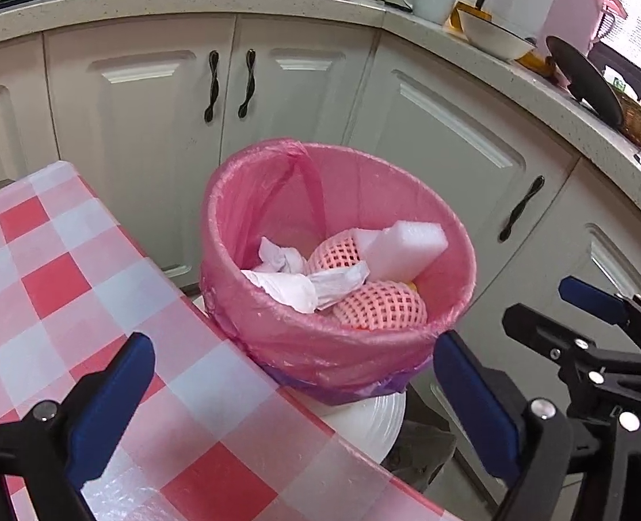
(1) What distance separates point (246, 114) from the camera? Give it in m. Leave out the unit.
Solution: 0.593
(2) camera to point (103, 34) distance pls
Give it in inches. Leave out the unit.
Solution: 13.5
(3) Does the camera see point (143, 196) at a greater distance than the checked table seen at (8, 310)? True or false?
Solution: true
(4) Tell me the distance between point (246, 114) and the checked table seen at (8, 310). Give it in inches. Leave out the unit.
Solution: 20.0
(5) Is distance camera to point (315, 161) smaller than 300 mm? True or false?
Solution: false
